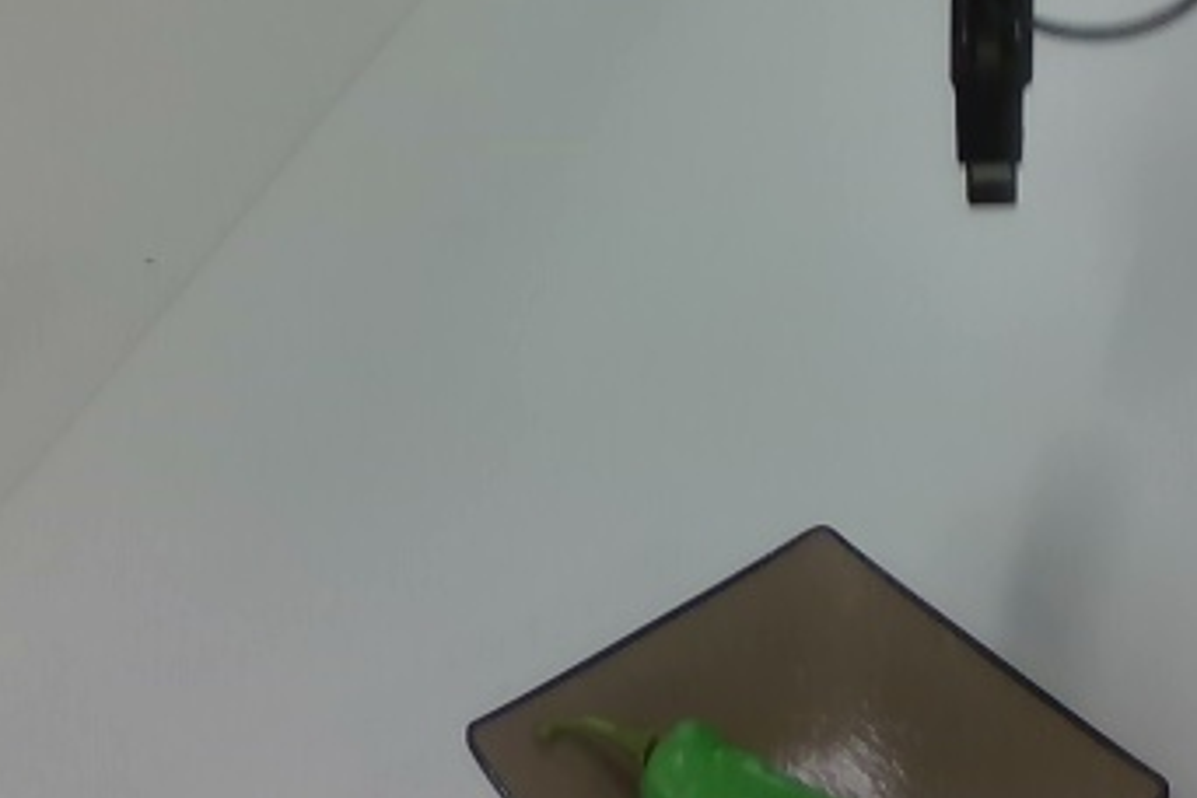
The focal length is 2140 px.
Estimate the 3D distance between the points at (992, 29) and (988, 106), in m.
0.03
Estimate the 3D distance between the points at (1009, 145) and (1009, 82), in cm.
3.1
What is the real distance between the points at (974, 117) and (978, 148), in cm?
1.8
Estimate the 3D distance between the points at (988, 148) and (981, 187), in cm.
3.8
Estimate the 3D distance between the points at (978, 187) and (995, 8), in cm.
8.6
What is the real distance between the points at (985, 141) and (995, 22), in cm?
5.1
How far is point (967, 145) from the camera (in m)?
0.90
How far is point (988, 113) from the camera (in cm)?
88.9
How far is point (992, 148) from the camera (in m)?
0.90
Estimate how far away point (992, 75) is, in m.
0.88
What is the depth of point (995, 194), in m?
0.94
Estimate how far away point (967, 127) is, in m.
0.90
